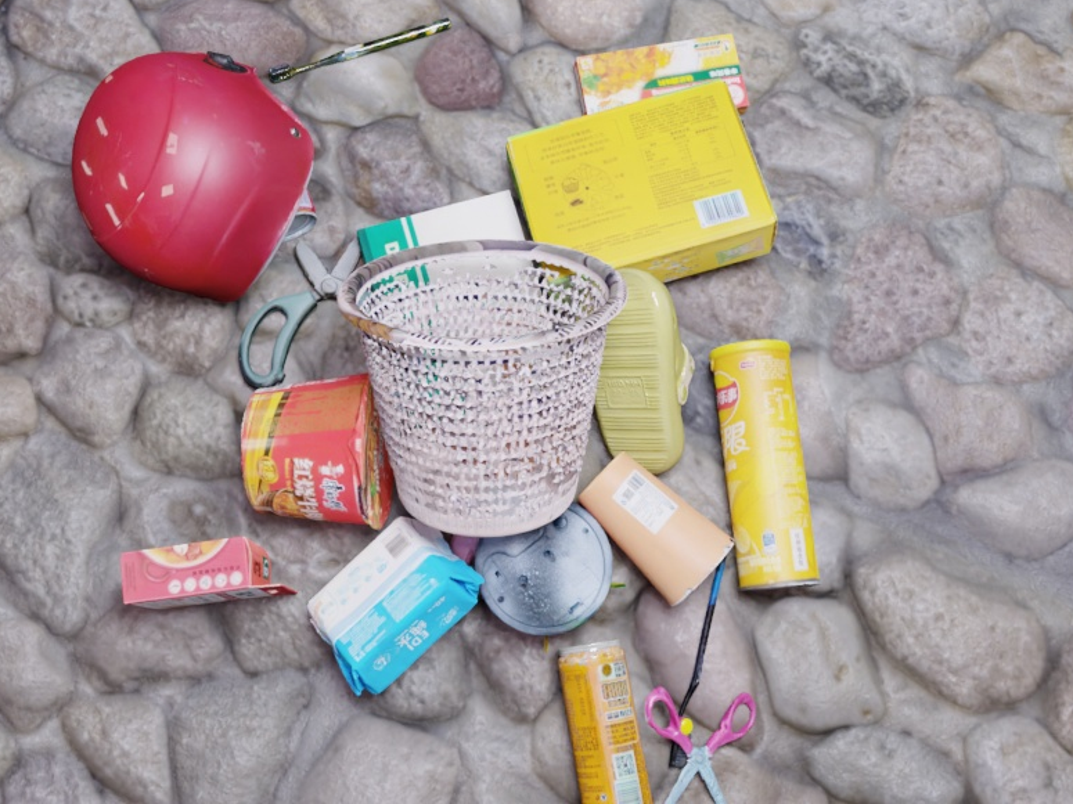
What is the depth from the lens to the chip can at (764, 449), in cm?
111.1
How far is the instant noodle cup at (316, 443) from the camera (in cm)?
108.9
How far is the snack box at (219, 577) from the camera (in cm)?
106.5
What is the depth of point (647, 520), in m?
1.05
